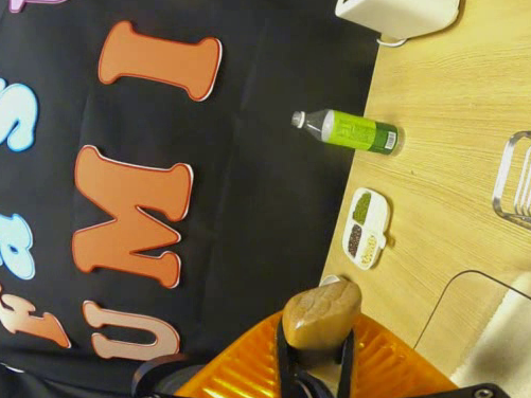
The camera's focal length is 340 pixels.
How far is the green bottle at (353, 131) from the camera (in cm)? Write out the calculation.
Real size ≈ 18.6 cm
Edges: (293, 117), (398, 143)
Size in the image = √((398 - 293)² + (143 - 117)²) = 108 px
Depth = focal length · real size / size in the image = 340 · 18.6 / 108 = 58.6 cm
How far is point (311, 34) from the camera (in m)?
0.748
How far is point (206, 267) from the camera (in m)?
0.785
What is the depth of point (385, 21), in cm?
51.4
